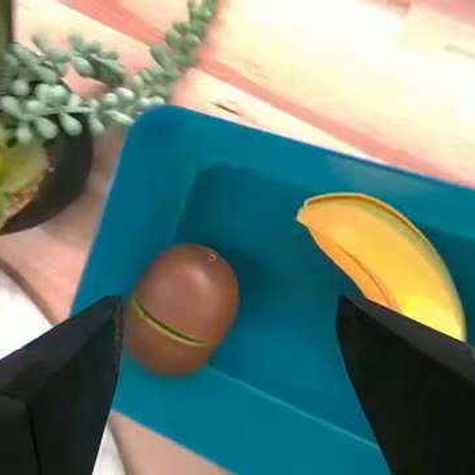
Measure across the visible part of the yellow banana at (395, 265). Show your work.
Actual span ~ 7.9 cm
Edge pixels: (325, 195), (465, 335)
Span in the image = sqrt((465 - 325)**2 + (335 - 195)**2) = 198 px
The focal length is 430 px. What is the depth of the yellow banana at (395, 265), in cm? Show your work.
Distance = focal length * actual span / span in the image = 430 * 7.9 / 198 = 17.2 cm
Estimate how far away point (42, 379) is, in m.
0.06
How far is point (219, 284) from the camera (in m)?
0.19
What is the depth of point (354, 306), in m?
0.10
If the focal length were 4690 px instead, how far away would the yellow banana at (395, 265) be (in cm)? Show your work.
Distance = focal length * actual span / span in the image = 4690 * 7.9 / 198 = 187.1 cm
